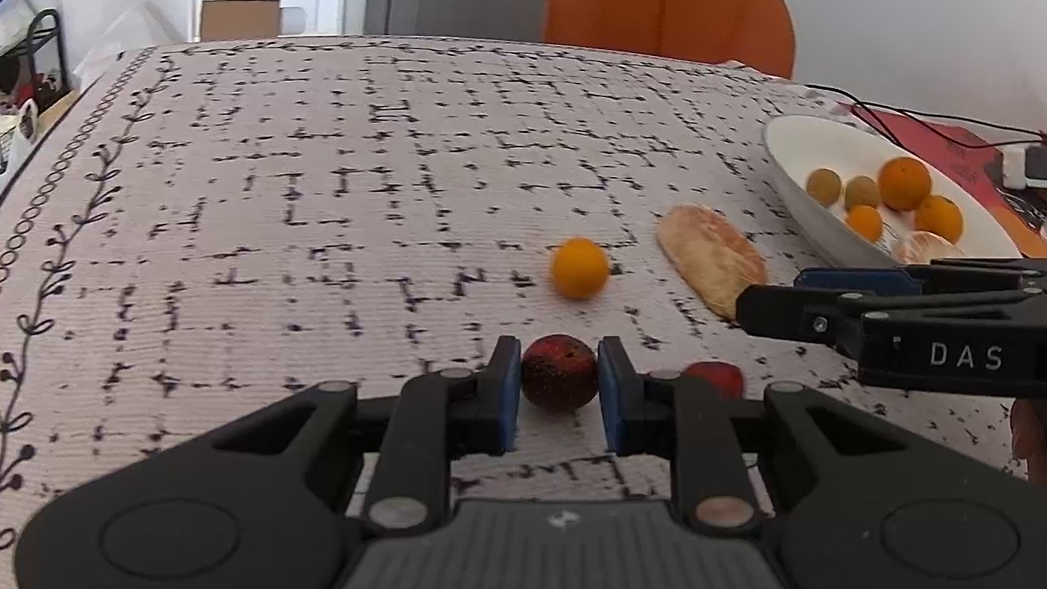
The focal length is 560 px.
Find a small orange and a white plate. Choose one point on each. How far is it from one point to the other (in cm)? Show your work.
Small orange: pixel (578, 263), depth ≈ 21.3 cm
White plate: pixel (802, 146), depth ≈ 35.2 cm
Gap across the image ≈ 17.0 cm
Depth gap = 35.2 - 21.3 = 13.9 cm
Distance = √(gap across the image² + depth gap²) = √(17.0² + 13.9²) = 22.0 cm
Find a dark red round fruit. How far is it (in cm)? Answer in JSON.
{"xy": [557, 365], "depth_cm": 14.4}
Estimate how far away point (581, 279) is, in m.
0.212
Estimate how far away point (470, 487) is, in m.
0.143
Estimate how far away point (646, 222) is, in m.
0.274
